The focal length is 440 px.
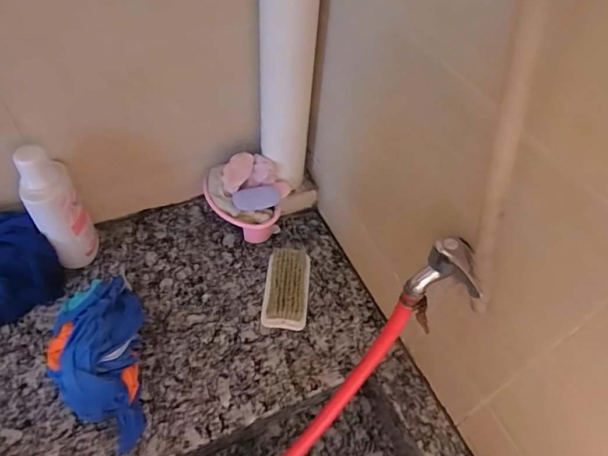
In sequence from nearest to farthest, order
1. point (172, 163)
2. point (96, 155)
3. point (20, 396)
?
1. point (20, 396)
2. point (96, 155)
3. point (172, 163)

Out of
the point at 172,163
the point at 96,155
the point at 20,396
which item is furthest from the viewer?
the point at 172,163

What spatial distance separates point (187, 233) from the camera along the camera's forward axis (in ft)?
2.513

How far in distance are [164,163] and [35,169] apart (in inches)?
8.02

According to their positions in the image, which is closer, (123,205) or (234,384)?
(234,384)

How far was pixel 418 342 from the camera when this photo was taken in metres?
0.626

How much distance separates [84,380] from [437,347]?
44.8 centimetres

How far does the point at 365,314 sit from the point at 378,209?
0.548 feet

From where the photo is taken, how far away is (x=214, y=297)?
0.693 m

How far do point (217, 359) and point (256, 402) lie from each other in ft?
0.272

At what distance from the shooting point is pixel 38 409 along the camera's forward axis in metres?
0.569

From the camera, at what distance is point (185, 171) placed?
0.760 metres

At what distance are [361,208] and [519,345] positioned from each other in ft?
1.136

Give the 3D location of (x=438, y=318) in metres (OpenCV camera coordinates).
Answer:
(0.166, 0.113, 0.551)

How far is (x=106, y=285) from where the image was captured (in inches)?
24.99

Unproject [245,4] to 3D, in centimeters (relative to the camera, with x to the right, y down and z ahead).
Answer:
(-8.2, -30.9, 61.3)

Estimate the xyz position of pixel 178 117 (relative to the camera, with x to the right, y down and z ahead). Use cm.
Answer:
(-20.2, -17.7, 70.8)

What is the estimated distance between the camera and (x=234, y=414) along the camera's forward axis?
58.5 cm

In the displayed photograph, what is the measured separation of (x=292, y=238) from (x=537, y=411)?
0.446 m

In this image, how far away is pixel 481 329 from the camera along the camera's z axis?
481mm

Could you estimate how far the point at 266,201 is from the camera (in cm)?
71.8

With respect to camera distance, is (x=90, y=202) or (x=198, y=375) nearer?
(x=198, y=375)

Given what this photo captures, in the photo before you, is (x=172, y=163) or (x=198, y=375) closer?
(x=198, y=375)
